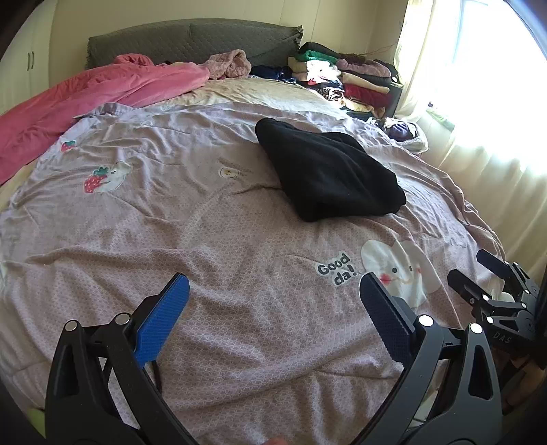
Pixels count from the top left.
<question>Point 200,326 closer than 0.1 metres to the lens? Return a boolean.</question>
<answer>false</answer>
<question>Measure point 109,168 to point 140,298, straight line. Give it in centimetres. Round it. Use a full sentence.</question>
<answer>The actual distance between point 109,168 and point 140,298 is close to 27 centimetres.</answer>
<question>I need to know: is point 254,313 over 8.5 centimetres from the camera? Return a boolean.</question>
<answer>true</answer>
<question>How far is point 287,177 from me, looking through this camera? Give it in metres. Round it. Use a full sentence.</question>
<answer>The distance from the camera to point 287,177 is 0.28 metres.</answer>
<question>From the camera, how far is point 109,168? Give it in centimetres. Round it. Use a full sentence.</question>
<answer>From the lens, point 109,168 is about 28 centimetres away.</answer>
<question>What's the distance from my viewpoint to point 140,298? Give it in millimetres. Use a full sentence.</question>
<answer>The estimated depth of point 140,298 from the camera is 148 millimetres.</answer>
